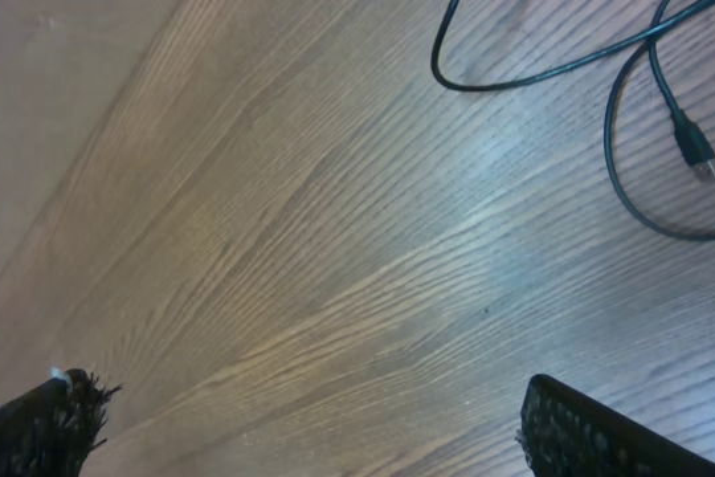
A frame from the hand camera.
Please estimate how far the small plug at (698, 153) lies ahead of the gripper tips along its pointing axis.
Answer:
20.4 cm
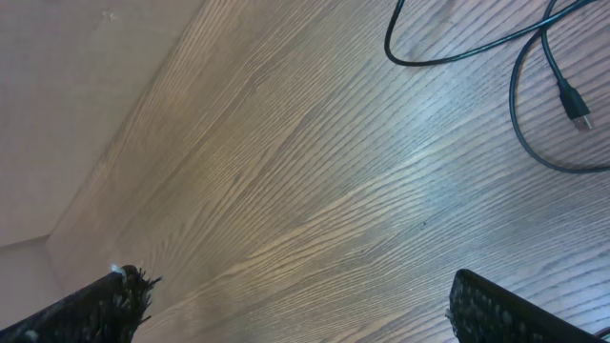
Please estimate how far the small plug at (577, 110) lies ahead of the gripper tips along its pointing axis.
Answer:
20.3 cm
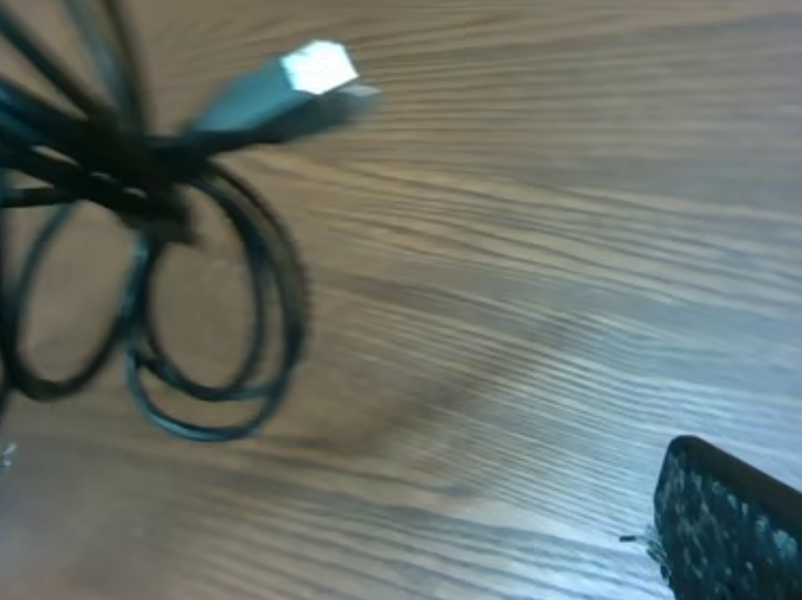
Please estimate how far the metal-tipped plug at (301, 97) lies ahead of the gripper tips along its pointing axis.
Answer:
8.9 cm
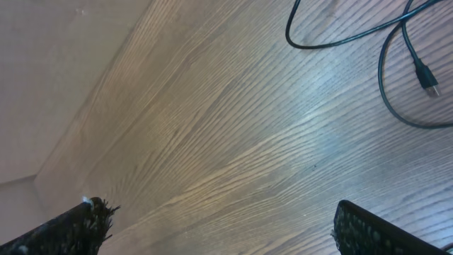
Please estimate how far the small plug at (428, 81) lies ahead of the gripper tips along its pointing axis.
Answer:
20.4 cm
